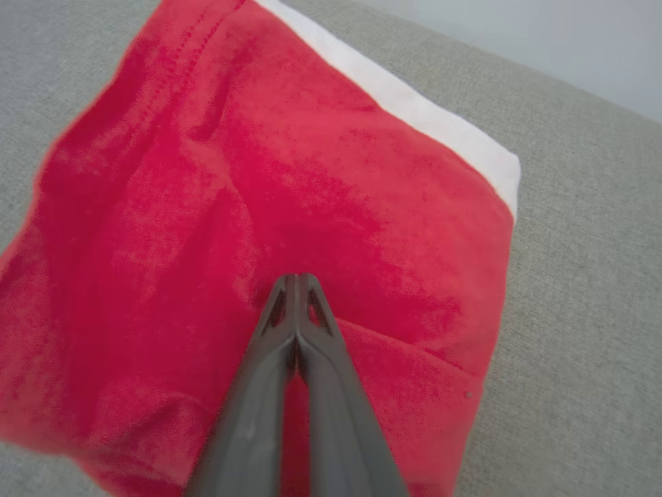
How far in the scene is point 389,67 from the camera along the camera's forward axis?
0.205 metres

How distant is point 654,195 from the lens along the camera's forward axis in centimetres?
18.4

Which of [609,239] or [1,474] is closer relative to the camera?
[1,474]

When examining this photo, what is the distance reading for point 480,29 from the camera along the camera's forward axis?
1.146ft

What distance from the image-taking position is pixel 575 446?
122 millimetres

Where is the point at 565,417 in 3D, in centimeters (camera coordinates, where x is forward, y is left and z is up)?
(12.6, -9.0, -6.5)

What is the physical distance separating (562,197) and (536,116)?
5.7 centimetres

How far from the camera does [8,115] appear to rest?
0.161m

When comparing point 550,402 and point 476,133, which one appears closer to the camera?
point 550,402

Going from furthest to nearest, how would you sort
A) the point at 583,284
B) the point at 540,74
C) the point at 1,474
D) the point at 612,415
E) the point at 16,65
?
the point at 540,74 → the point at 16,65 → the point at 583,284 → the point at 612,415 → the point at 1,474

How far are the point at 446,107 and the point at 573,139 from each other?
74 mm

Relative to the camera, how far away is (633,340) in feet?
0.472

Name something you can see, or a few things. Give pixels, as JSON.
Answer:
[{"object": "red cloth", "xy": [252, 180]}]

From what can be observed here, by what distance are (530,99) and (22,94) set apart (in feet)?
0.937

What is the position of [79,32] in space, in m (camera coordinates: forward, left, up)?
(0.192, 0.149, 0.129)

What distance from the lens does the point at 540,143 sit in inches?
7.53

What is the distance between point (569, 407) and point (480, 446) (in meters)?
0.040

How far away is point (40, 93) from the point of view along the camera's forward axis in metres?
0.168
